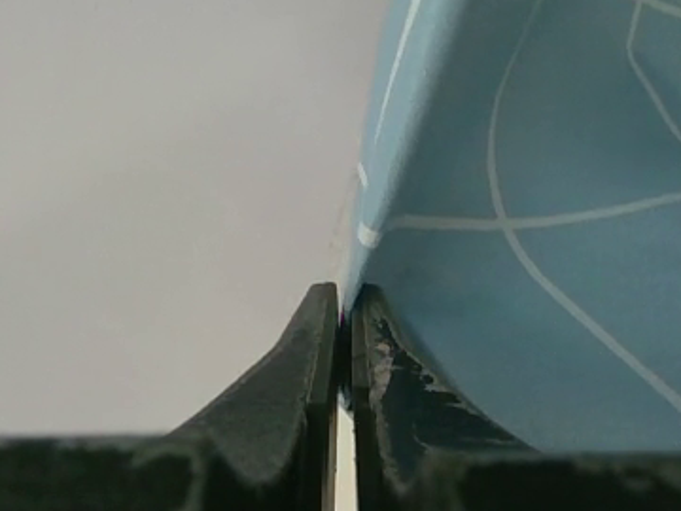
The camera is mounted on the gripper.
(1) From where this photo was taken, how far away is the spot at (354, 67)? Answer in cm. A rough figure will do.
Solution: Roughly 56 cm.
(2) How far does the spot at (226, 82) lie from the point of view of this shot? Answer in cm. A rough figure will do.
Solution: Roughly 52 cm.
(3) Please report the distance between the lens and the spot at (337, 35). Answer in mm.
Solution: Roughly 537 mm.
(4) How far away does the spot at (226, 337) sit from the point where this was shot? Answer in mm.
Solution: Roughly 628 mm.
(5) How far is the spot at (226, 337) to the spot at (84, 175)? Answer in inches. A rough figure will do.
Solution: Roughly 8 in.
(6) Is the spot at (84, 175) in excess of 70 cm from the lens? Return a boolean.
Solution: False
